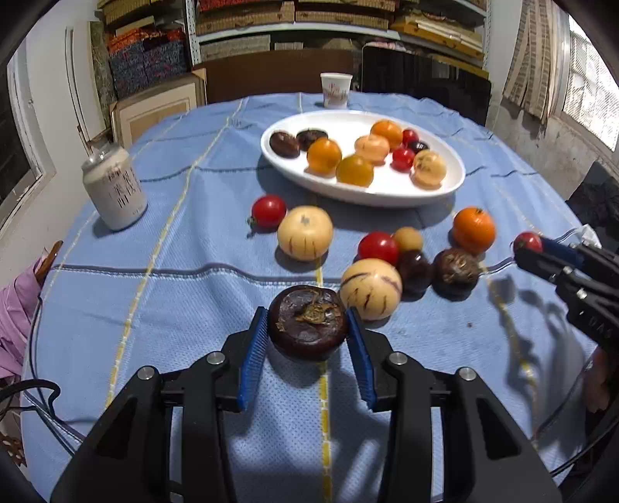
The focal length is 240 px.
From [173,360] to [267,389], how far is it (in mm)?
67

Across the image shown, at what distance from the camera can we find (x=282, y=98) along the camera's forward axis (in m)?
0.527

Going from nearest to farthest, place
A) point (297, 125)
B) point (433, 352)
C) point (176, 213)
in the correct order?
point (433, 352)
point (176, 213)
point (297, 125)

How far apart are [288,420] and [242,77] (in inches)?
55.62

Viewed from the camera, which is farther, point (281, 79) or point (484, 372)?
point (281, 79)

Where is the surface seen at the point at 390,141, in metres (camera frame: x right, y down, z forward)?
(0.114, -0.154, 0.284)

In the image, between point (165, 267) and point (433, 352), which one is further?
point (165, 267)

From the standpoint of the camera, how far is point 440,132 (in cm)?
40.6

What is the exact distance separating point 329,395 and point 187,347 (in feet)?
0.316

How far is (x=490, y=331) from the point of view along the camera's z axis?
0.137 metres

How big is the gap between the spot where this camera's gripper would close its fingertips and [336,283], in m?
0.050

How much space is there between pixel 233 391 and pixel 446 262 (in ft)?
0.542

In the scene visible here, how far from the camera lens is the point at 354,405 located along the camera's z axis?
116 millimetres

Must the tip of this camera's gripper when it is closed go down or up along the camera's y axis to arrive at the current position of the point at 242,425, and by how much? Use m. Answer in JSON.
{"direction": "down", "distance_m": 0.061}

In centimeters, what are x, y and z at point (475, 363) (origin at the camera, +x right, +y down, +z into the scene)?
(11.9, 7.6, 12.3)

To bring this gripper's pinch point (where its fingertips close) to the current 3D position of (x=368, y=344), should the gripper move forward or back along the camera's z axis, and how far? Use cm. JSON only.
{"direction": "back", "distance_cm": 4.3}

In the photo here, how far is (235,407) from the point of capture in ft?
0.204

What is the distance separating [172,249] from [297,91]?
1.271 meters

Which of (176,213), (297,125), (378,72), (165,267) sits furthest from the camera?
(378,72)

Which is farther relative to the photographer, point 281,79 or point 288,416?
point 281,79

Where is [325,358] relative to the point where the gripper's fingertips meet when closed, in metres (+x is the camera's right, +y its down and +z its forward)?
(0.010, 0.015, -0.024)

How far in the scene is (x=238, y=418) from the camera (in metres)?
0.107

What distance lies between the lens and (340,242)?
20.0cm

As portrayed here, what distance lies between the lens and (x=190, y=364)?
128 millimetres

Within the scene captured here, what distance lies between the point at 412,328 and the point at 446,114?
0.651 m

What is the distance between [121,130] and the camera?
94.9 cm

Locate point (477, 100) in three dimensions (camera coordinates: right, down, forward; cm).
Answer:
(118.3, -106.5, 105.4)
